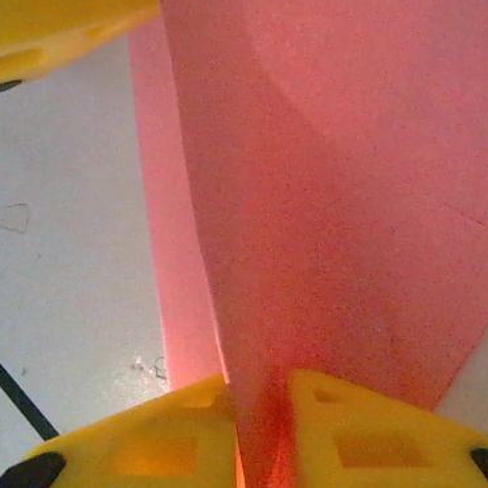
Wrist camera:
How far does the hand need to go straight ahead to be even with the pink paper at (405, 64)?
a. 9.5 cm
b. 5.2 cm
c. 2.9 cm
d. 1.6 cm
c
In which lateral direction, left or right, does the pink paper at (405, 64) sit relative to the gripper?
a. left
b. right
b
